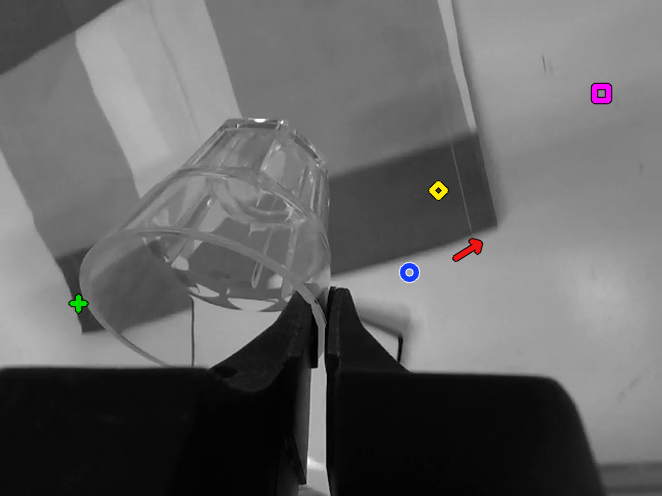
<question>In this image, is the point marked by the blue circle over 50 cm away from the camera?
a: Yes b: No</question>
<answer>b</answer>
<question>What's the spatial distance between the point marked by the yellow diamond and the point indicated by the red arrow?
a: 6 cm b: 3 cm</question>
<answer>a</answer>
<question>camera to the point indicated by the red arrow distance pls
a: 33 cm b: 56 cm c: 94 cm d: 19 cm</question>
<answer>a</answer>
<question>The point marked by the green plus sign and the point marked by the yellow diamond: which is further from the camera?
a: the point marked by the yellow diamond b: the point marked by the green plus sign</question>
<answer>b</answer>
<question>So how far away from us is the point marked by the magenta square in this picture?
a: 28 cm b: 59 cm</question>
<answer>a</answer>
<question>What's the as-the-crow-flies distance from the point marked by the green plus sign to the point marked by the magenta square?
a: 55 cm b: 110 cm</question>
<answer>a</answer>
